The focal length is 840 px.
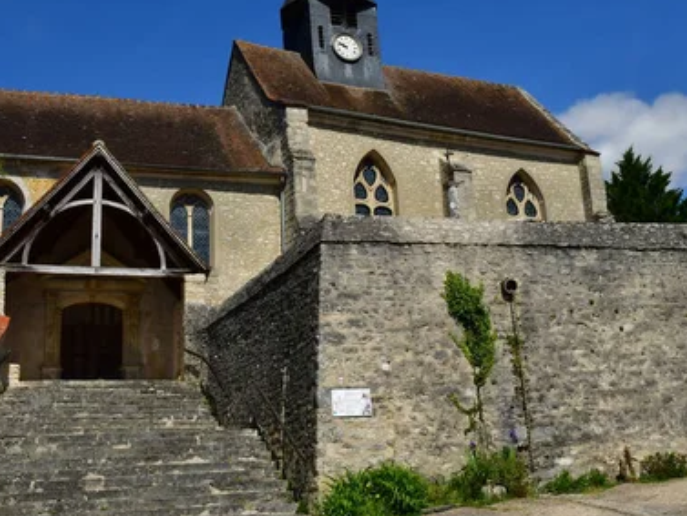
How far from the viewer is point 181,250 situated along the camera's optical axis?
16650 mm

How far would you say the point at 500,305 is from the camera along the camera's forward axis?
12.4m

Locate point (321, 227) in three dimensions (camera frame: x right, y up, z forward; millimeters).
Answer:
(-308, 442, 11841)

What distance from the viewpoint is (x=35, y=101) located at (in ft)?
78.1

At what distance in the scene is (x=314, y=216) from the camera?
2181 centimetres

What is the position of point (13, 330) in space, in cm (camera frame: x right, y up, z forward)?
(-746, -164, 1915)

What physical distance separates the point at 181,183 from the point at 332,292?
11398 millimetres

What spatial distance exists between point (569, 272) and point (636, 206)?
17.5 m

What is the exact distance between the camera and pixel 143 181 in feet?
71.3

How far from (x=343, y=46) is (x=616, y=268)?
16.3 meters

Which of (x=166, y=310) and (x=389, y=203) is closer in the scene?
(x=166, y=310)

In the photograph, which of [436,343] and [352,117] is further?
[352,117]

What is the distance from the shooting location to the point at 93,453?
12103 mm

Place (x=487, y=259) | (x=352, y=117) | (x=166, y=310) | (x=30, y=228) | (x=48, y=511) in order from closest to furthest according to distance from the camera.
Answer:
(x=48, y=511)
(x=487, y=259)
(x=30, y=228)
(x=166, y=310)
(x=352, y=117)

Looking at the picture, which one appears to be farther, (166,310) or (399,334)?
(166,310)

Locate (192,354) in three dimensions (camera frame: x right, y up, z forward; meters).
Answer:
(-3.09, -1.96, 17.27)

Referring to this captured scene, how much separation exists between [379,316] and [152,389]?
19.6 feet

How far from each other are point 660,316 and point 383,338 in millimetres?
4602

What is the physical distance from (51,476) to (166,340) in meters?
8.60

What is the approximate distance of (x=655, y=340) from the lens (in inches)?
509

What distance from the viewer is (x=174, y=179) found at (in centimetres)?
2195

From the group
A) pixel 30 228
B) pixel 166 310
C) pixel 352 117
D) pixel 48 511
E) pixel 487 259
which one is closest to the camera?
pixel 48 511

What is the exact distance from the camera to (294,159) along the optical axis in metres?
22.0
